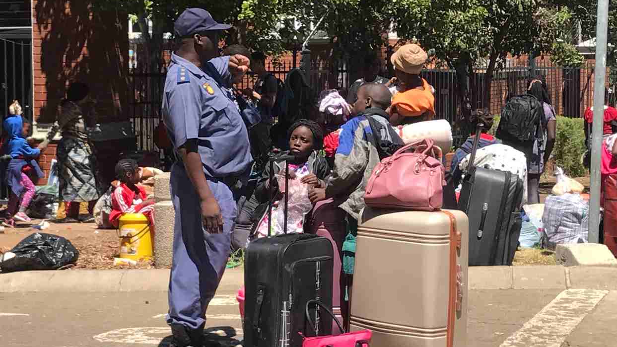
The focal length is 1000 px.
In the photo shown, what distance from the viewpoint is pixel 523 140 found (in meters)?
11.5

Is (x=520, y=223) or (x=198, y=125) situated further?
(x=520, y=223)

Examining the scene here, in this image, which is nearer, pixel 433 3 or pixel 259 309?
pixel 259 309

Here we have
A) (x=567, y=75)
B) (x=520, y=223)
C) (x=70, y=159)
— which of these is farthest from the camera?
(x=567, y=75)

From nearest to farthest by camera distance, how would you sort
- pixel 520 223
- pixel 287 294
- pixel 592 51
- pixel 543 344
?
pixel 287 294
pixel 543 344
pixel 520 223
pixel 592 51

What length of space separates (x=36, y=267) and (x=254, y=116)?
3.04m

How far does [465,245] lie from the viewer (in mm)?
5393

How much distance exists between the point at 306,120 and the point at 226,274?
1.91m

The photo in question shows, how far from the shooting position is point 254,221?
27.8 feet

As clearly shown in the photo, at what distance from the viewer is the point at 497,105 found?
2282 centimetres

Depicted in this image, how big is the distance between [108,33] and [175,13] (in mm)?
1446

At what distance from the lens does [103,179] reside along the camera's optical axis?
13.3m

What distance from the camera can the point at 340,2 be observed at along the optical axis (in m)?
12.0

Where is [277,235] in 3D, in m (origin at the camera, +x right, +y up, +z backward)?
(-0.17, -0.34, -5.42)

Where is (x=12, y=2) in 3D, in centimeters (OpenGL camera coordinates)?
(-416, 241, -1403)

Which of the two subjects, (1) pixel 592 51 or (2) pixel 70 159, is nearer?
(2) pixel 70 159

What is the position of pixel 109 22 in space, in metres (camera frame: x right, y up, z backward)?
(-2.77, 2.11, -13.86)

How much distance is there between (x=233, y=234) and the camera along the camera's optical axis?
923 centimetres

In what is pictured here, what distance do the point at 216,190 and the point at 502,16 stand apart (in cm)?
1209

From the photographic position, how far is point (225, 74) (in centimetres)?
607

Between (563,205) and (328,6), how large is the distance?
15.1ft

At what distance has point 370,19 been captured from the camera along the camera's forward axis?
13.3 meters

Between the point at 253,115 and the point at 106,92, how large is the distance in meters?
7.32
